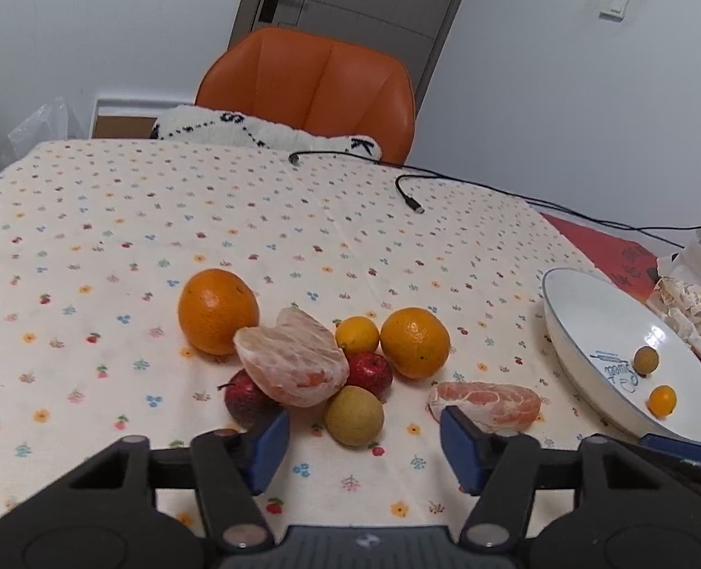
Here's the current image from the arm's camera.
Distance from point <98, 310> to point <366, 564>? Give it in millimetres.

204

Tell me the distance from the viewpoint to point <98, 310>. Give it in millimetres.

196

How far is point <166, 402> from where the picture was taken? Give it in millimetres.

166

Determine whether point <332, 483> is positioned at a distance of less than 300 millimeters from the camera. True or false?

True.

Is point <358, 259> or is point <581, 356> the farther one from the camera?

point <358, 259>

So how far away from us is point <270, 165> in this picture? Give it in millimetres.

439

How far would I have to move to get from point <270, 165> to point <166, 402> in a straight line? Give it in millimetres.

329

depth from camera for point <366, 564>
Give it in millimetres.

50

